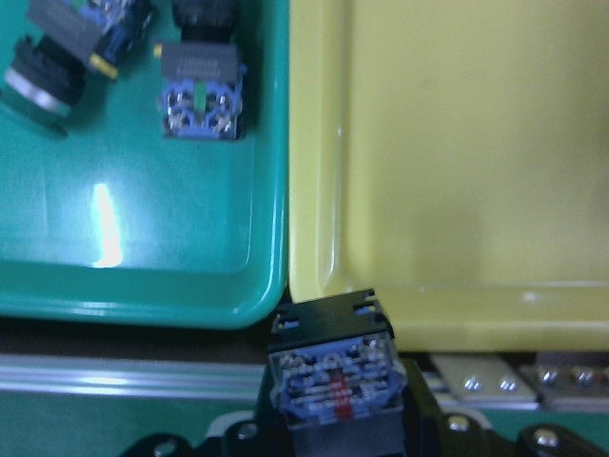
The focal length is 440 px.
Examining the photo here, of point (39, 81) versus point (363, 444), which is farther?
point (39, 81)

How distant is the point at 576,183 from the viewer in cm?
22.5

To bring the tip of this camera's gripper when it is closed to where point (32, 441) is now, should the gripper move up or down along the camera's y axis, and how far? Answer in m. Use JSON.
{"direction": "down", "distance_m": 0.028}

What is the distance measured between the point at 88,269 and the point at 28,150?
67mm

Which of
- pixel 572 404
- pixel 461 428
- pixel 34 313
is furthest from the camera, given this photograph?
pixel 34 313

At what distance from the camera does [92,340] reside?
22.7 cm

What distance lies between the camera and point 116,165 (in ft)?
0.734

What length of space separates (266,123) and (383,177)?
6.4cm

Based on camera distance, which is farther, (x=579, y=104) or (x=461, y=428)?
(x=579, y=104)

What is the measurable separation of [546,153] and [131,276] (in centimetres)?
22.0

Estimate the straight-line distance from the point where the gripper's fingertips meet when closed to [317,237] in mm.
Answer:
69

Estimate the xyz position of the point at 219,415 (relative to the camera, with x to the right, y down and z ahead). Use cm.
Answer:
(-3.4, 7.3, 17.4)

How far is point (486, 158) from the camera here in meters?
0.222

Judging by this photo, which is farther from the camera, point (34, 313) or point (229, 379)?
point (34, 313)

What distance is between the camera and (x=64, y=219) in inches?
8.98

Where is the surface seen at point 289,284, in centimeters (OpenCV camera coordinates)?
(-0.8, 2.7, 21.1)

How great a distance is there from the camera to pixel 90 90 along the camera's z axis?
21.9cm

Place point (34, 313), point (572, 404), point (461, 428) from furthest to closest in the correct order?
point (34, 313)
point (572, 404)
point (461, 428)

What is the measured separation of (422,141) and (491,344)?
0.338ft

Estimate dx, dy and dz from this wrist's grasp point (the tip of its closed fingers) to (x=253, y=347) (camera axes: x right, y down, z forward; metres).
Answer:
(-0.039, 0.003, 0.066)

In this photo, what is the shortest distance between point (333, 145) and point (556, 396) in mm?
140

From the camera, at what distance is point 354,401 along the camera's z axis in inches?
4.58

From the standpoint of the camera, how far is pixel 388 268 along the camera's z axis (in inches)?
9.12

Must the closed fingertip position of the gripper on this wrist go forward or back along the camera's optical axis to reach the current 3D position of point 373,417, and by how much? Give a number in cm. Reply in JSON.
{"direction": "back", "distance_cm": 4.1}

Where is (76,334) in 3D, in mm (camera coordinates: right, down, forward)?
(-118, 55, 228)

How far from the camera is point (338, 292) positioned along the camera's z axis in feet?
0.715

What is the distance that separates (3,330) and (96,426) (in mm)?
94
